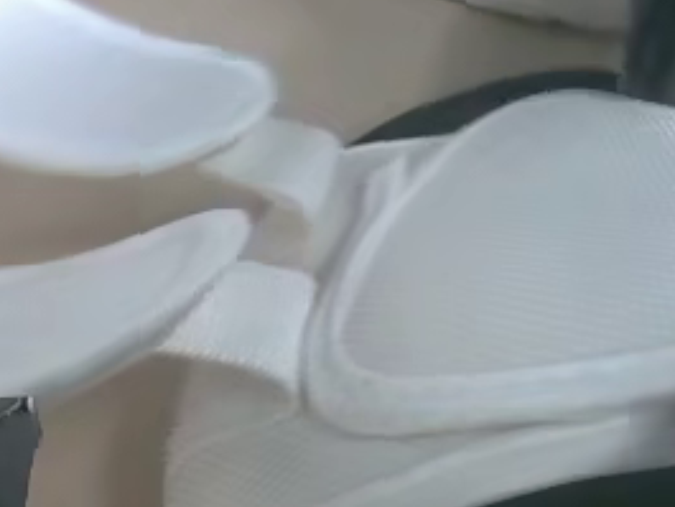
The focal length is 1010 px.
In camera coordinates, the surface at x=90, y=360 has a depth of 12.4 centimetres.
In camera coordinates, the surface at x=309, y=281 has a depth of 13.7 centimetres.
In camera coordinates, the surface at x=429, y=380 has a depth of 11.7 centimetres.
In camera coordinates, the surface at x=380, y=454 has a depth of 11.4 centimetres.
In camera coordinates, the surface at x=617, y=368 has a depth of 11.1 centimetres.
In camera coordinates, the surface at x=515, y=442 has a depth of 10.9 centimetres.
